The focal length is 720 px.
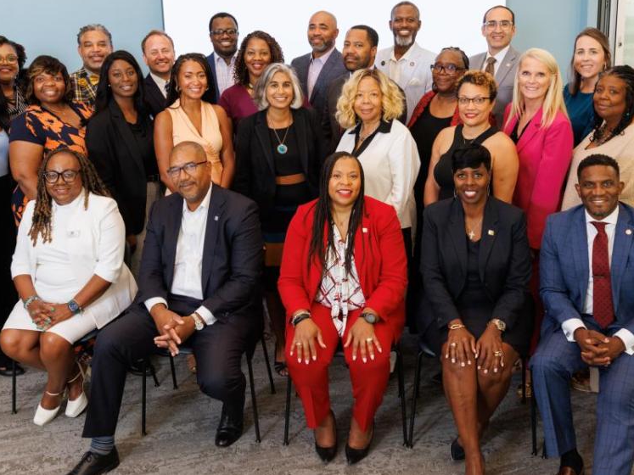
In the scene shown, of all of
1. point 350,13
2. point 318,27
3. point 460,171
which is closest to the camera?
point 460,171

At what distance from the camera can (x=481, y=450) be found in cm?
303

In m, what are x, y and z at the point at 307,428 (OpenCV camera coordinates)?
(-0.05, 0.85, 3.23)

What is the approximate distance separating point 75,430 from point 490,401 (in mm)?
1798

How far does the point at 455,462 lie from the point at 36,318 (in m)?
1.85

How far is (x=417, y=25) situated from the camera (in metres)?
4.52

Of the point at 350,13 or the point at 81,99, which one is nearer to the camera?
the point at 81,99

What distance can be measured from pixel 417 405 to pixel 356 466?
24.1 inches

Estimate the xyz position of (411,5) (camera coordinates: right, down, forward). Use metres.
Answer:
(0.57, -1.42, 4.46)

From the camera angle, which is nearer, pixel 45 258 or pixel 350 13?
pixel 45 258

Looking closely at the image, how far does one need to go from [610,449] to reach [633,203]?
1.08 meters

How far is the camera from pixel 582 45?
360 centimetres

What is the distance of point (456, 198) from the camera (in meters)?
3.03

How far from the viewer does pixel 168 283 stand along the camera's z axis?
314cm

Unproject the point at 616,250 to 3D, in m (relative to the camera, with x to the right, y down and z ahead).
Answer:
(1.11, 0.05, 2.80)

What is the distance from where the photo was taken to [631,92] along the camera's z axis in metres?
3.14

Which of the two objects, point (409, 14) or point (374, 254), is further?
point (409, 14)

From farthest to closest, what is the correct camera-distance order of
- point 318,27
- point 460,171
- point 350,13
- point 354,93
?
point 350,13
point 318,27
point 354,93
point 460,171

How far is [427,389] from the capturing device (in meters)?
3.62

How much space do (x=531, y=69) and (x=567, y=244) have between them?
0.87 meters

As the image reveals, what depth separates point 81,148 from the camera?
11.2 feet

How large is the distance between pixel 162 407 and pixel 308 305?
3.16 ft

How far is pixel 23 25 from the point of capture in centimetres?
525
